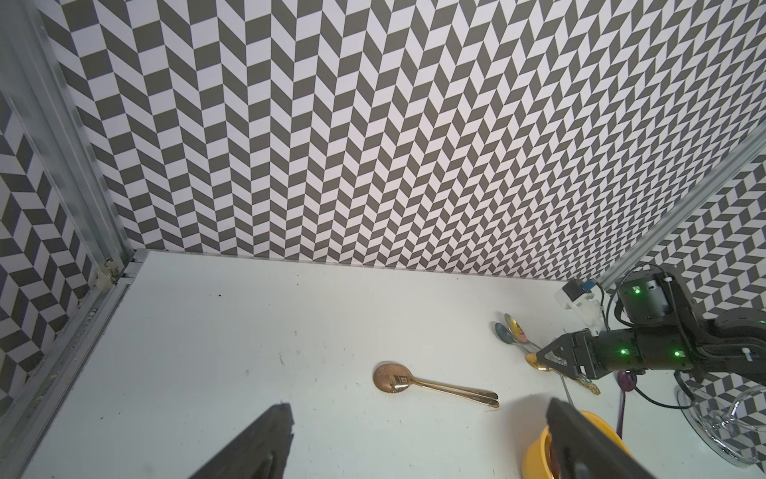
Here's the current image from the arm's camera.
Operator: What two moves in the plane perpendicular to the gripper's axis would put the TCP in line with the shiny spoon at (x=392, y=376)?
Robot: It's 12mm to the left and 253mm down in the gripper's frame.
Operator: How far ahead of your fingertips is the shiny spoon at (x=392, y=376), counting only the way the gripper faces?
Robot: Looks like 221mm.
